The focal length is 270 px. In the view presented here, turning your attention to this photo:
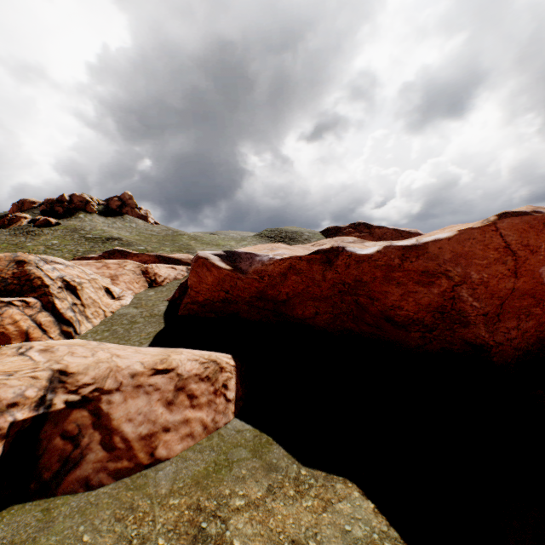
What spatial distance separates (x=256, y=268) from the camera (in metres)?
19.3

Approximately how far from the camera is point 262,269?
18969 mm

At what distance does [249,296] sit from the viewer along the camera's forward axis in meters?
20.5

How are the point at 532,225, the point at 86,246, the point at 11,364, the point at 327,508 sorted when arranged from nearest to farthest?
the point at 327,508 < the point at 11,364 < the point at 532,225 < the point at 86,246

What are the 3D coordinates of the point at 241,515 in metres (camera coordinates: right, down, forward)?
(-0.96, 7.48, 8.38)

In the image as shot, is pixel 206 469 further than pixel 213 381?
No

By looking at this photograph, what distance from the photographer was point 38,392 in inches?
386

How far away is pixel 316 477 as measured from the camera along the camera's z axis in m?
9.59

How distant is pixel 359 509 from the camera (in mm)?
8562

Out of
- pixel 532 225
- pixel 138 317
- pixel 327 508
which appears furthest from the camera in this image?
pixel 138 317

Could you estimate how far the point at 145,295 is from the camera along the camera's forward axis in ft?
93.6

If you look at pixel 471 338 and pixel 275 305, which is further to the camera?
pixel 275 305

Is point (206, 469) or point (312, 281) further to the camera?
point (312, 281)

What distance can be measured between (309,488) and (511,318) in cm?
1381

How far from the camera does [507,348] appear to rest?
15.3 m

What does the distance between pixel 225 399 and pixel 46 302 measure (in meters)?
15.1

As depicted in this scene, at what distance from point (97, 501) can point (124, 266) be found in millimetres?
25755

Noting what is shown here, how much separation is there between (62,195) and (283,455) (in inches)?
2991

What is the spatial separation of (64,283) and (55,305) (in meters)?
2.49

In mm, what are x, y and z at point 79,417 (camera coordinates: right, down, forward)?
(-7089, 5336, 10016)

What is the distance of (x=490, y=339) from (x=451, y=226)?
28.8 feet

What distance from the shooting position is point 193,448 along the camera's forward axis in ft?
35.2

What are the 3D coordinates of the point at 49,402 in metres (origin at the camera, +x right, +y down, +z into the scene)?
(-7.94, 4.63, 9.72)
